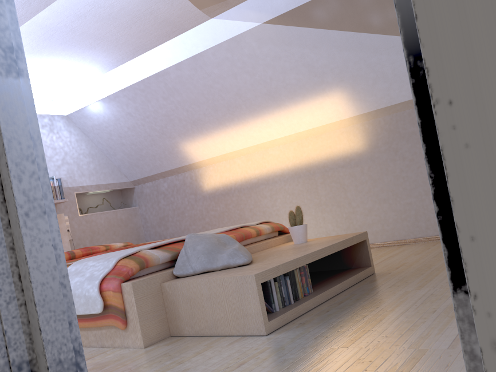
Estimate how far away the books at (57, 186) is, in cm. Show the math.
Edges: (54, 176), (59, 200)
Actual size ≈ 28.3 cm
Size in the image = √((59 − 54)² + (200 − 176)²) = 25 px
Focal length ≈ 510 px
Distance from the camera = focal length × actual size ÷ size in the image = 510 × 28.3 ÷ 25 = 577.3 cm
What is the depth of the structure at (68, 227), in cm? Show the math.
Edges: (66, 215), (70, 239)
Actual size ≈ 29.0 cm
Size in the image = √((70 − 66)² + (239 − 215)²) = 24 px
Distance from the camera = focal length × actual size ÷ size in the image = 510 × 29.0 ÷ 24 = 616.2 cm
